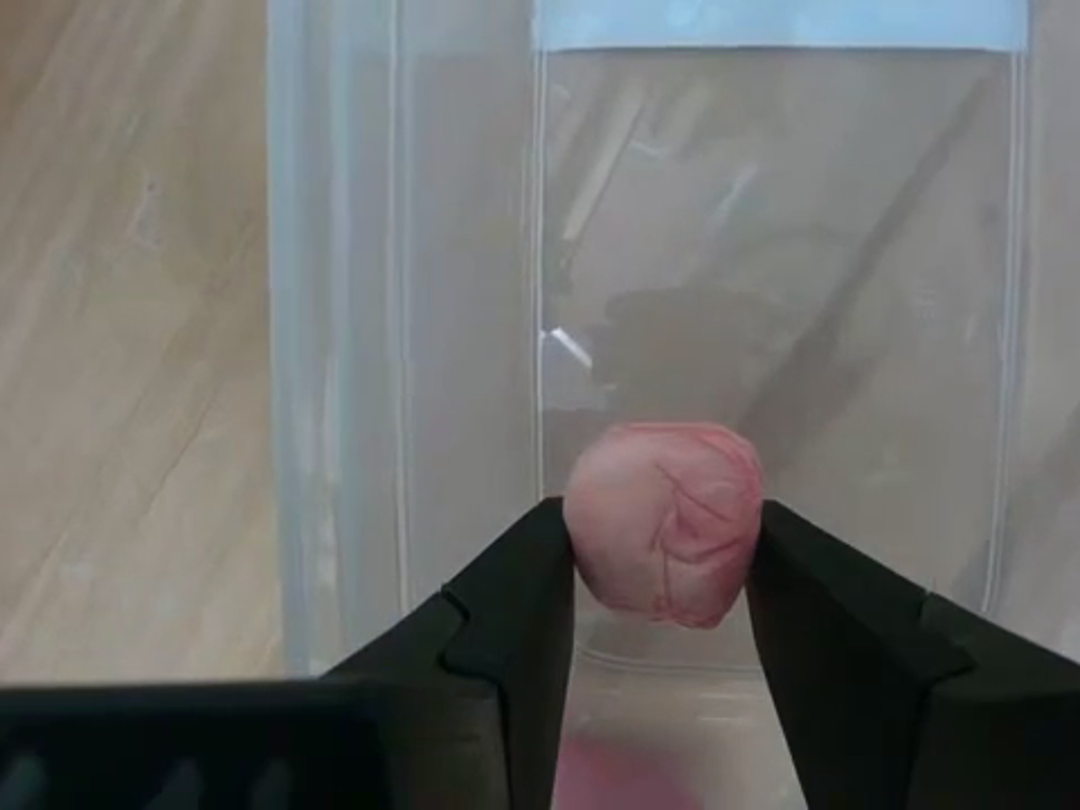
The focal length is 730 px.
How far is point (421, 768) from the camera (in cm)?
4.2
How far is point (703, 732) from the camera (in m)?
0.130
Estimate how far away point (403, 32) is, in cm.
12.5
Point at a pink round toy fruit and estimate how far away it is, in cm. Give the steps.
Position in the image: (667, 480)
Edge pixels: (565, 496), (756, 537)
Size in pixels = √((756 - 565)² + (537 - 496)²) = 195 px
Physical size ≈ 2.5 cm
Depth = focal length × physical size / size in pixels = 730 × 2.5 / 195 = 9.4 cm
